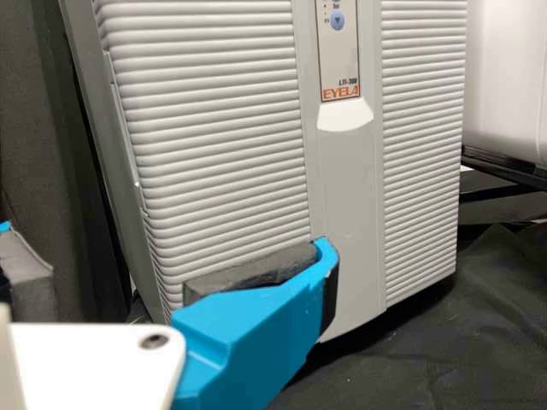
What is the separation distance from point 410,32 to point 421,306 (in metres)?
0.27

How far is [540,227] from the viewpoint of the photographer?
52.2 cm

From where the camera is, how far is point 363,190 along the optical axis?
316mm

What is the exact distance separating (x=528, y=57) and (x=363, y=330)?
0.28 metres

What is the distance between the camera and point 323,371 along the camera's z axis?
347 millimetres

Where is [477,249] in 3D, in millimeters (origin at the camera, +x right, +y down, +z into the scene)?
(247, 57, 464)

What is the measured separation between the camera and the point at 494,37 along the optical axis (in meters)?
0.35

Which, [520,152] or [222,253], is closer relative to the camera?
[222,253]

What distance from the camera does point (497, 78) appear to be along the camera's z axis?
0.35m

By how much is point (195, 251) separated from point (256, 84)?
12.0 centimetres

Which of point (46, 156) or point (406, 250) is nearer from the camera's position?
point (406, 250)

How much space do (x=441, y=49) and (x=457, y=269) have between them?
0.792 feet

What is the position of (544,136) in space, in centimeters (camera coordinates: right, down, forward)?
(22.3, -5.4, 31.5)

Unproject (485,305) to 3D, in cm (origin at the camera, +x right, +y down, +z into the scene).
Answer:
(21.3, 10.3, 38.5)

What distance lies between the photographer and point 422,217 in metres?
0.36

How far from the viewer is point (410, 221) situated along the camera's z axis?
0.35 m

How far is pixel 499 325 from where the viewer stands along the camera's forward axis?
361mm

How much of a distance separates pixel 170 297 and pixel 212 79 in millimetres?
151

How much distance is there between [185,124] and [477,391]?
30.5cm

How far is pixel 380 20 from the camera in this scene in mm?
286

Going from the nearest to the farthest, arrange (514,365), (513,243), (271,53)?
1. (271,53)
2. (514,365)
3. (513,243)

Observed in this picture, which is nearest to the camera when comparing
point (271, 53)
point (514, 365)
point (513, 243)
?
point (271, 53)

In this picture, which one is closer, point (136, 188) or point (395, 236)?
point (136, 188)
